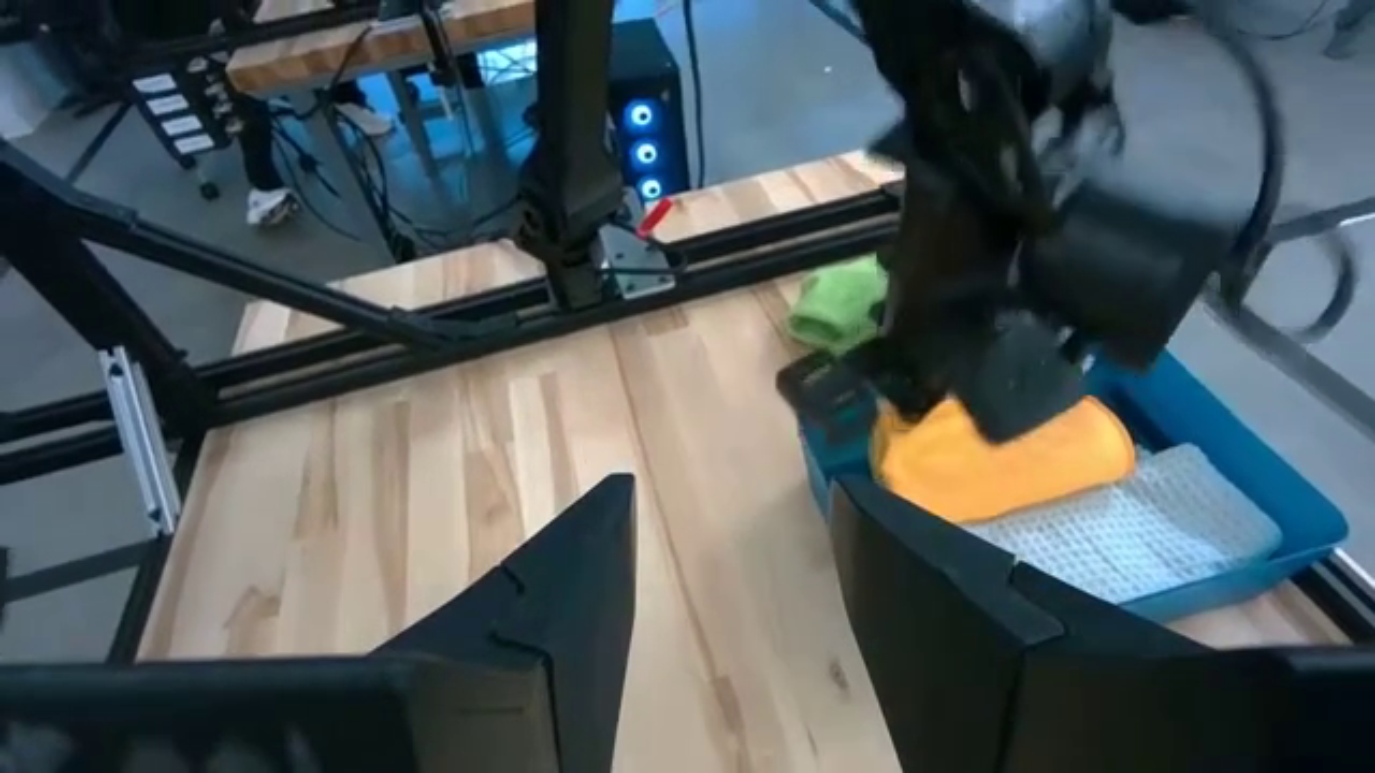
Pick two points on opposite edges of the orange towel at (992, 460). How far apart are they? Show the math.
Real span ≈ 15.8 cm
Edge pixels: (873, 460), (1133, 460)
Apparent span = 1133 - 873 = 260 px
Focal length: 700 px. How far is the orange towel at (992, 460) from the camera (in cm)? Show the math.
Distance = focal length * real span / apparent span = 700 * 15.8 / 260 = 42.5 cm
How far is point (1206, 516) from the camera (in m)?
0.41
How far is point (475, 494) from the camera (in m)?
0.54
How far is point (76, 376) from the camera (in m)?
2.02
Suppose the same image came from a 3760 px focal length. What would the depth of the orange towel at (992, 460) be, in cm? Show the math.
Distance = focal length * real span / apparent span = 3760 * 15.8 / 260 = 228.5 cm
